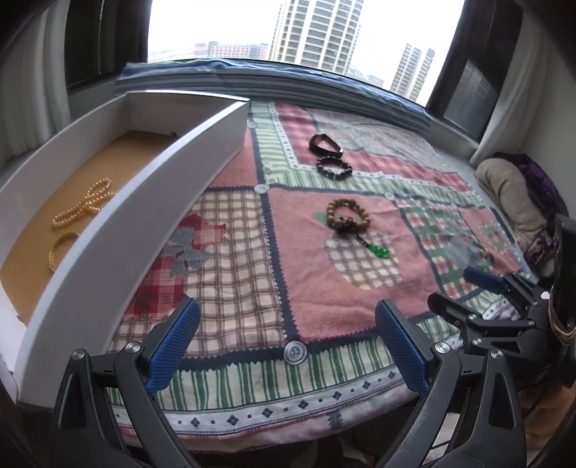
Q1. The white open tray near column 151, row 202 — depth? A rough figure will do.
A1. ~183 millimeters.

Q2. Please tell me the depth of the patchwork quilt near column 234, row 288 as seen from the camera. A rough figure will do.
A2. ~221 millimeters.

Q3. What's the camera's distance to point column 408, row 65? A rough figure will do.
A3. ~649 millimeters.

